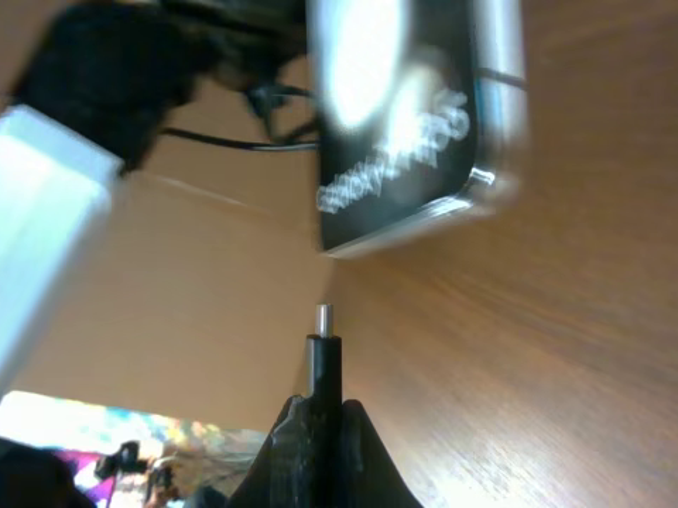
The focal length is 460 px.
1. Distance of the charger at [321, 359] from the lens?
9.3cm
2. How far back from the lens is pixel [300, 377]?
87.0cm
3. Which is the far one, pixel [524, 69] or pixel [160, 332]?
pixel [160, 332]
